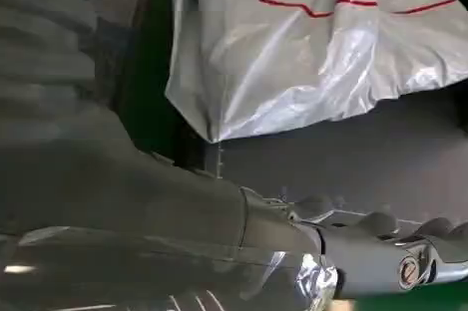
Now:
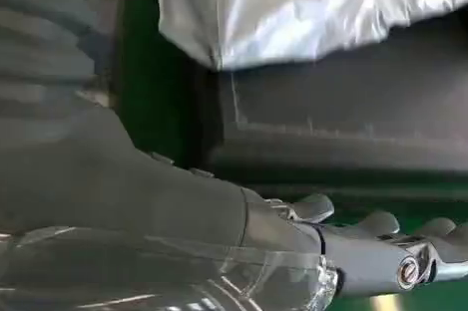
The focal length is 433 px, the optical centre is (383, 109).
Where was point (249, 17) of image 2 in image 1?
[251, 101]
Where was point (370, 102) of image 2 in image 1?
[350, 172]
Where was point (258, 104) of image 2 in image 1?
[245, 169]
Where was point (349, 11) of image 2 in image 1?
[342, 92]
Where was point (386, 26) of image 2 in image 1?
[374, 100]
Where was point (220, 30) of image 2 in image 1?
[222, 108]
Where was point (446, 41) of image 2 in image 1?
[434, 111]
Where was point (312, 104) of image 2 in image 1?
[295, 171]
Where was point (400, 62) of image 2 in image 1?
[386, 132]
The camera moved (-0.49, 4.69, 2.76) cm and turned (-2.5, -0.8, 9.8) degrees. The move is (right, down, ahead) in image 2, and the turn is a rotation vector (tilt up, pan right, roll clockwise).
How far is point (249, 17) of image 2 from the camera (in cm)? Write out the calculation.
Same point in image 1: (251, 101)
Lens distortion: small
With the camera's turn undone = (251, 101) rotated by (2.5, 0.8, -9.8) degrees = (256, 104)
Parallax in y = 104 - 17 = 87 px
Pixels from centre = 104 - 109 = -5 px
Depth = (focal length * move down - pixels from centre * move ahead) / parallax = (433 * 4.69 - (-5) * 2.76) / 87 = (2030.77 - (-13.8)) / 87 = 2044.57 / 87 = 23.5 cm
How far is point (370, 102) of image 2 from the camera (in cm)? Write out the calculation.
Same point in image 1: (350, 172)
Lens distortion: small
With the camera's turn undone = (350, 172) rotated by (2.5, 0.8, -9.8) degrees = (366, 157)
Parallax in y = 157 - 102 = 55 px
Pixels from centre = 157 - 109 = 48 px
Depth = (focal length * move down - pixels from centre * move ahead) / parallax = (433 * 4.69 - 48 * 2.76) / 55 = (2030.77 - 132.48) / 55 = 1898.29 / 55 = 34.5 cm
